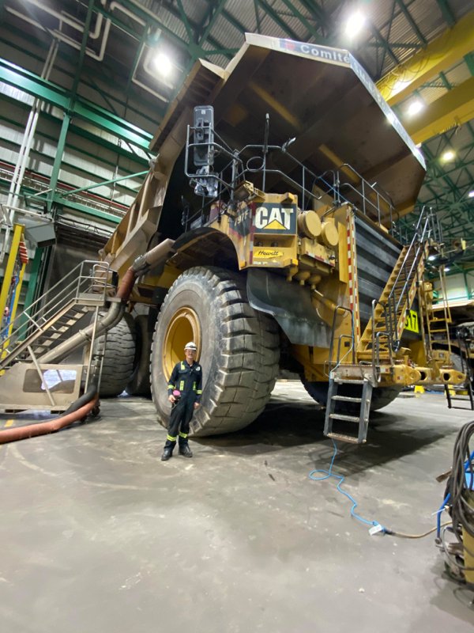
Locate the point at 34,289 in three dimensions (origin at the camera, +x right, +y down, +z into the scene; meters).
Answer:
(-7.97, -1.04, 11.35)

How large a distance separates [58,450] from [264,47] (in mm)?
4571

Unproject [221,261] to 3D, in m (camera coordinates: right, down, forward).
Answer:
(-0.25, -0.89, 4.67)

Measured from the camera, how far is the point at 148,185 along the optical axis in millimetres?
5168

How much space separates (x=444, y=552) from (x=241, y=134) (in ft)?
15.7

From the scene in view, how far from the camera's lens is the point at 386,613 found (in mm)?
1062

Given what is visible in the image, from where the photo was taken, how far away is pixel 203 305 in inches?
135

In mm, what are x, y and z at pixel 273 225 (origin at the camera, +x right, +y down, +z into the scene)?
(376, -934, 2955)

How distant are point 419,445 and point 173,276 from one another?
4522 millimetres

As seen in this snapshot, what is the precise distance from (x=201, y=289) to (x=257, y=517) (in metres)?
2.44

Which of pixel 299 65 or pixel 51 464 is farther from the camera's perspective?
pixel 299 65

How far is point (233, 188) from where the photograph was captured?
314cm

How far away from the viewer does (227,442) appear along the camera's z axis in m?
3.24

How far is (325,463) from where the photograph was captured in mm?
2730

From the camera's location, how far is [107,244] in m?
8.02

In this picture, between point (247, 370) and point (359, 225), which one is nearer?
point (247, 370)

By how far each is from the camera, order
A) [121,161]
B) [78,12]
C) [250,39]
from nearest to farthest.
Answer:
[250,39] < [78,12] < [121,161]

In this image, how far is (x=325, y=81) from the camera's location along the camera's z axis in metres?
3.42

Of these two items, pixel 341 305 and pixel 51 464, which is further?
pixel 341 305

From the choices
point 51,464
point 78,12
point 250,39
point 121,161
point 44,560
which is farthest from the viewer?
point 121,161

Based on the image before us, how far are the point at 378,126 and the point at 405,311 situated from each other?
8.55 feet

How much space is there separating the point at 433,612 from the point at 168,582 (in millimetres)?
1019

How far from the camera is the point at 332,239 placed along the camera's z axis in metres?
3.19
